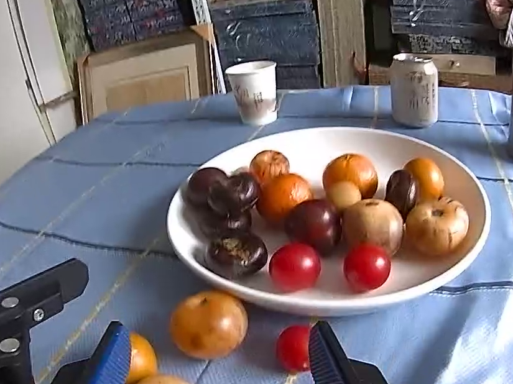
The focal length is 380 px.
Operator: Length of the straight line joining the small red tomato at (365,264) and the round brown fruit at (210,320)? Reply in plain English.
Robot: The direct distance between the small red tomato at (365,264) and the round brown fruit at (210,320) works out to 9.9cm.
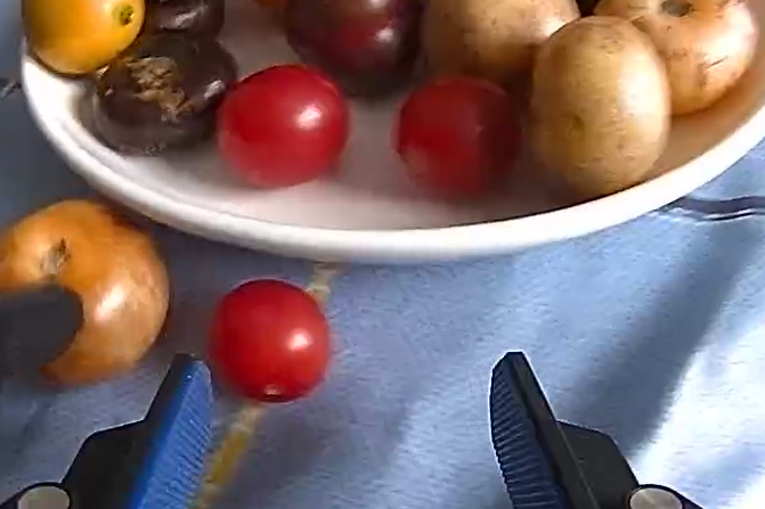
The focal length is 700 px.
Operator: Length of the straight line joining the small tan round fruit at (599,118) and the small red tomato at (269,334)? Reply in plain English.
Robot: The direct distance between the small tan round fruit at (599,118) and the small red tomato at (269,334) works out to 8.2cm.
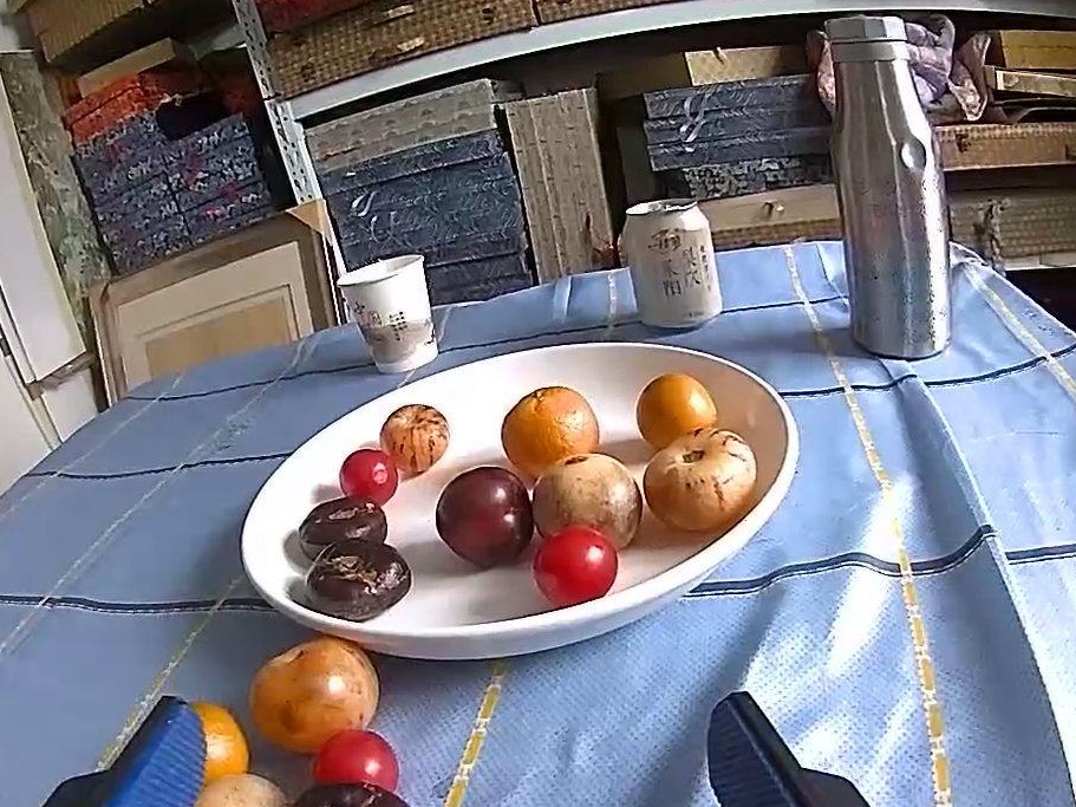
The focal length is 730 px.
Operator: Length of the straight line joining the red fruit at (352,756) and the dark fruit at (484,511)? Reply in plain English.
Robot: The direct distance between the red fruit at (352,756) and the dark fruit at (484,511) works out to 11.5cm.
